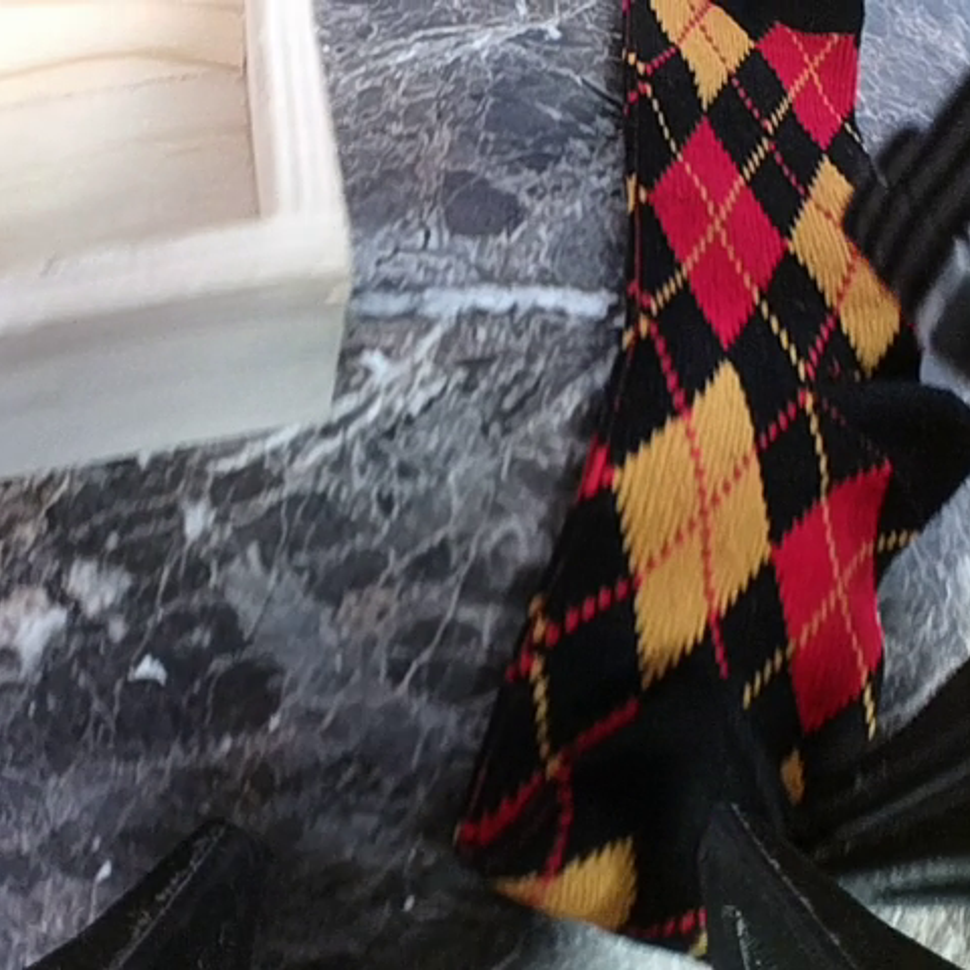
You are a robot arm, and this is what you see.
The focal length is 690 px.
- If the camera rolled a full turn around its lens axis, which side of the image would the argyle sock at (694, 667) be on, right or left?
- Right
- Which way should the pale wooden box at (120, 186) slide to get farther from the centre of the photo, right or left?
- Left
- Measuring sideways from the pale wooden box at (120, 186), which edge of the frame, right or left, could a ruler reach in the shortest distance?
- Left
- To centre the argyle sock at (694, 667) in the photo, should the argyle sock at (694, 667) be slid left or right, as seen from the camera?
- Left
